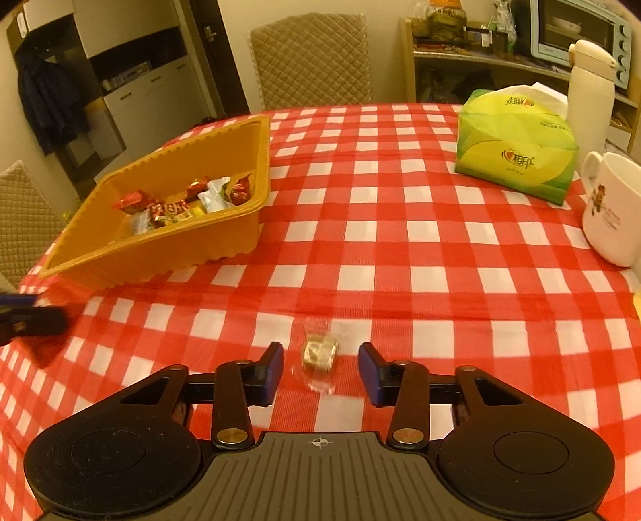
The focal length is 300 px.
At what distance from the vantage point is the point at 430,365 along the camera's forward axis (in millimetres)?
170

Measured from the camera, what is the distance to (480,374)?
3.16 inches

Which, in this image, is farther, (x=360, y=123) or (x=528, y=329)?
(x=360, y=123)

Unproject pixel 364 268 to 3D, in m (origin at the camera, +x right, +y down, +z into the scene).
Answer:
(0.034, 0.006, 0.232)

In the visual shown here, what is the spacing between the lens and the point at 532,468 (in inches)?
1.44

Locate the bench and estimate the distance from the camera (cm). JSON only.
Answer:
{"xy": [401, 240], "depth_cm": 24.7}

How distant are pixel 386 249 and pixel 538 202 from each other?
18.1 cm

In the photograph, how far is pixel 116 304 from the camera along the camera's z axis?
0.825ft

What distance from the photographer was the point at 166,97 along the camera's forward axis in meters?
2.159

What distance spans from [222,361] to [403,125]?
40.2 cm

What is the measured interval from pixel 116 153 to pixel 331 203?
2.359m

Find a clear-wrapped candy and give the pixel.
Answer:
(319,353)

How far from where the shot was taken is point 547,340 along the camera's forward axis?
0.159m

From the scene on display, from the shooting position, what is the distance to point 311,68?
0.934 metres

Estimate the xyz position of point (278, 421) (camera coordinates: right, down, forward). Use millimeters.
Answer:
(-25, 96, 162)

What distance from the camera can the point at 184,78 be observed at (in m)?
2.315

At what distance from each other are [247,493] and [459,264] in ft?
0.724

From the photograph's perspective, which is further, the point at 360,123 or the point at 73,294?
the point at 360,123
